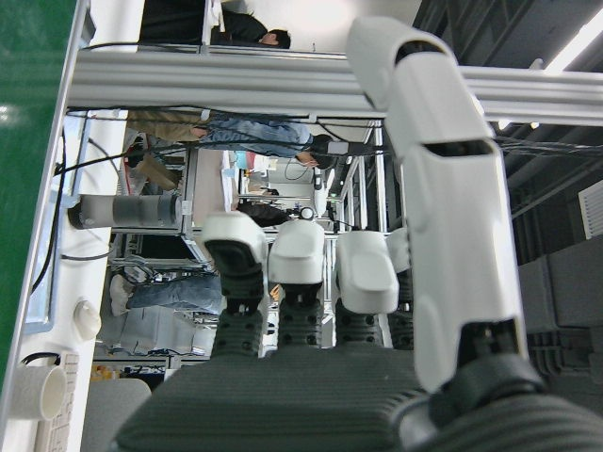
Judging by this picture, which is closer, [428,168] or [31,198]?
[428,168]

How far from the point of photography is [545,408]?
2.91 inches

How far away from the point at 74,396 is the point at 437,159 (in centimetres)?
92.5

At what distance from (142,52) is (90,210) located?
39.9 centimetres

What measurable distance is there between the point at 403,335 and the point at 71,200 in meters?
0.76

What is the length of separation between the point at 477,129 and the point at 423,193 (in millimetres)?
20

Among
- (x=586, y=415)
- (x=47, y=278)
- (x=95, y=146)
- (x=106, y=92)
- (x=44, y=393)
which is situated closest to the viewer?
(x=586, y=415)

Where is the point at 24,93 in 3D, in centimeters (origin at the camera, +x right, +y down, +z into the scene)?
(-18.1, -8.8, 28.2)

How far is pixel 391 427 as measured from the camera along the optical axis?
89 millimetres

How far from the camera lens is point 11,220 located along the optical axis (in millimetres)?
270

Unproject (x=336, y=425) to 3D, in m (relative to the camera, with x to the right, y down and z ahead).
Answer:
(0.007, 0.040, 0.090)

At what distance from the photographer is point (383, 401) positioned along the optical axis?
3.71 inches

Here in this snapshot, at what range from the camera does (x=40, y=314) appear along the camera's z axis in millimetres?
700

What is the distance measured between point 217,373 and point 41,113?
0.28 meters

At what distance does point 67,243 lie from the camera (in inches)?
30.97

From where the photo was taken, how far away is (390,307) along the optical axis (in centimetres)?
15.7

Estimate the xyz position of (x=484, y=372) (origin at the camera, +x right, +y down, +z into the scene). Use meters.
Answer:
(0.033, 0.026, 0.079)

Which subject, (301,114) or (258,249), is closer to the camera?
(258,249)

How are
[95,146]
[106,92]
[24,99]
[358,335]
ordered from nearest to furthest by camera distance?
[358,335]
[24,99]
[106,92]
[95,146]

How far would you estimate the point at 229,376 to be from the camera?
0.342 feet

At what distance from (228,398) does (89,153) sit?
0.86 metres

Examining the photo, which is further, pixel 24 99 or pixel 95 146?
pixel 95 146

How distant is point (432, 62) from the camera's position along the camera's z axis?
0.11m
